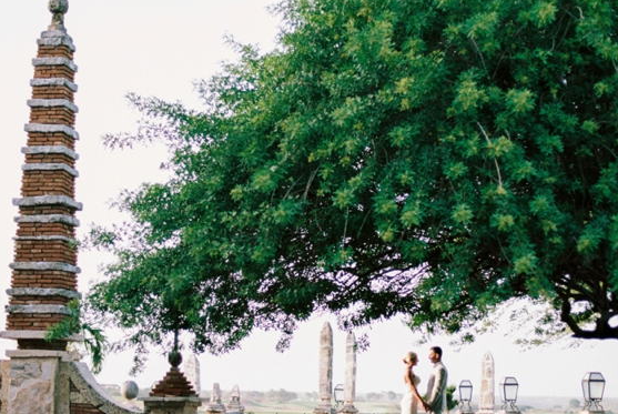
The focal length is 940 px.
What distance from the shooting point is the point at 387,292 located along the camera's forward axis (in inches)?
613

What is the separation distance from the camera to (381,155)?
12.3 meters

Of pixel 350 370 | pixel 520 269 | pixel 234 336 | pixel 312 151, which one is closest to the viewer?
pixel 520 269

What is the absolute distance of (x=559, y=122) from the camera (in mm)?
11381

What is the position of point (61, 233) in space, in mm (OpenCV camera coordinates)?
(-4303, 464, 16420)

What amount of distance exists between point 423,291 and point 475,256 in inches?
66.3

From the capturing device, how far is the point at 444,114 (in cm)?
1189

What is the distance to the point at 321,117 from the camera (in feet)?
39.9

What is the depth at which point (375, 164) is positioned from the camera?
11955 millimetres

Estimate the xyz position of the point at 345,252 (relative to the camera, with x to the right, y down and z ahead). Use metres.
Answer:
(0.47, 0.58, 11.96)

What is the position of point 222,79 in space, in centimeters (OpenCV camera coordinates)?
(-139, -205, 1513)

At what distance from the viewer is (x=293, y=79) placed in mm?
13058

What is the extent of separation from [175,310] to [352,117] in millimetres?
4852

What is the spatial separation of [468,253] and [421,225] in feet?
2.90

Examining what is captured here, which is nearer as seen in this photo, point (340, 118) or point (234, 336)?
point (340, 118)

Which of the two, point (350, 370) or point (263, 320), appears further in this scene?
point (350, 370)

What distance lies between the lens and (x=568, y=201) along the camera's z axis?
12.2 metres

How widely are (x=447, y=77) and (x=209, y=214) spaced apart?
3926 mm

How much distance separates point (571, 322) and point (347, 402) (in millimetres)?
14854

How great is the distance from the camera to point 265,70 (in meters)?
14.2

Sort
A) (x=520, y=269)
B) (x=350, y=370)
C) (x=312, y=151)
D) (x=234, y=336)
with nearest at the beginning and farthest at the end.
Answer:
1. (x=520, y=269)
2. (x=312, y=151)
3. (x=234, y=336)
4. (x=350, y=370)

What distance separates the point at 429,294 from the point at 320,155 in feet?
7.94

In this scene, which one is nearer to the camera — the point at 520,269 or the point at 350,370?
the point at 520,269
